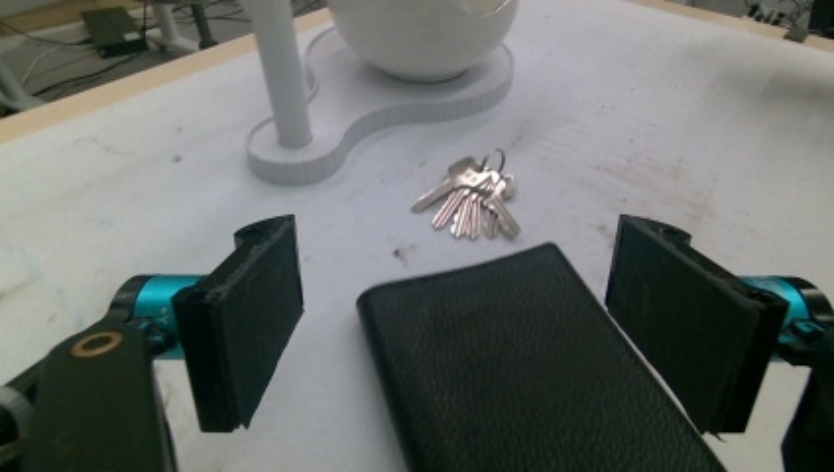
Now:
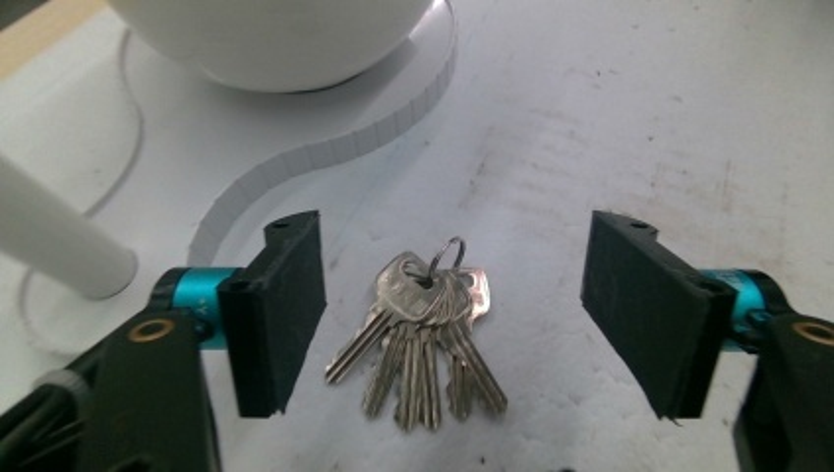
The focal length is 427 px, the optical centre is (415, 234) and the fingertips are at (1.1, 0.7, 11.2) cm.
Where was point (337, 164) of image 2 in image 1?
[429, 122]
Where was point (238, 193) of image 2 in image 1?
[371, 122]
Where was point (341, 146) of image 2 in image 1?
[435, 109]
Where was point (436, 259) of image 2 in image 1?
[486, 158]
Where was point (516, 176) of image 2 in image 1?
[540, 143]
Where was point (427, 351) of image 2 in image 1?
[474, 205]
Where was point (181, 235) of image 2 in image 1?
[337, 131]
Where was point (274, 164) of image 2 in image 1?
[394, 111]
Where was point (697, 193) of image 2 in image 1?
[657, 169]
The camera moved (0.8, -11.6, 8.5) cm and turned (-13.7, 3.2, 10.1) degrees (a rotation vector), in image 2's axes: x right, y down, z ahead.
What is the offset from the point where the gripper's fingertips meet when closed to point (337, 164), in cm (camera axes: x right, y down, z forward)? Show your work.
Match in image 1: (429, 122)
Lens distortion: small
With the camera's turn undone = (429, 122) rotated by (13.7, -3.2, -10.1) degrees = (374, 5)
Disparity in y = 5 - 164 = -159 px
Pixels from centre = 5 - 234 = -229 px
Depth = (focal length · move down - pixels from centre · move ahead) / disparity = (427 · (-11.6) - (-229) · 8.5) / (-159) = (-4953.2 - (-1946.5)) / (-159) = -3006.7 / (-159) = 18.9 cm
Right of the camera = (x - centre x) · depth / focal length = (337 - 415) · 18.9 / 427 = -3.5 cm
Down from the camera = (y - centre y) · depth / focal length = (164 - 234) · 18.9 / 427 = -3.1 cm
Offset = (right, down, depth) - fingertips = (-3.5, -3.1, 18.9) - (1.1, 0.7, 11.2) = (-4.6, -3.8, 7.7) cm
Is that point where the fingertips would close? no
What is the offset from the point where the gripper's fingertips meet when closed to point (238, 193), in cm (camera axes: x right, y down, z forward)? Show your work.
Match in image 1: (371, 122)
Lens distortion: small
With the camera's turn undone = (371, 122) rotated by (13.7, -3.2, -10.1) degrees = (311, 15)
Disparity in y = 15 - 193 = -178 px
Pixels from centre = 15 - 234 = -219 px
Depth = (focal length · move down - pixels from centre · move ahead) / disparity = (427 · (-11.6) - (-219) · 8.5) / (-178) = (-4953.2 - (-1861.5)) / (-178) = -3091.7 / (-178) = 17.4 cm
Right of the camera = (x - centre x) · depth / focal length = (238 - 415) · 17.4 / 427 = -7.2 cm
Down from the camera = (y - centre y) · depth / focal length = (193 - 234) · 17.4 / 427 = -1.7 cm
Offset = (right, down, depth) - fingertips = (-7.2, -1.7, 17.4) - (1.1, 0.7, 11.2) = (-8.3, -2.4, 6.2) cm
Is that point where the fingertips would close? no
